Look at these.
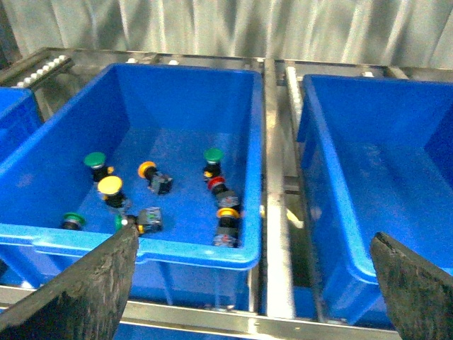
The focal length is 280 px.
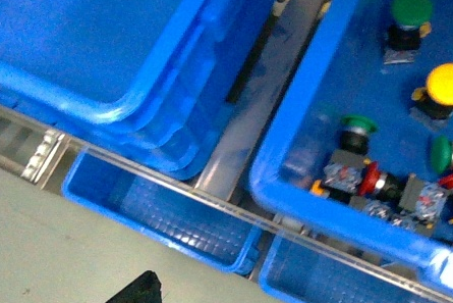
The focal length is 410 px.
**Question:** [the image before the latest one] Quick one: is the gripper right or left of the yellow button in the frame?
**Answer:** right

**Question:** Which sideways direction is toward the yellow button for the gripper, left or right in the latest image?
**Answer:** right

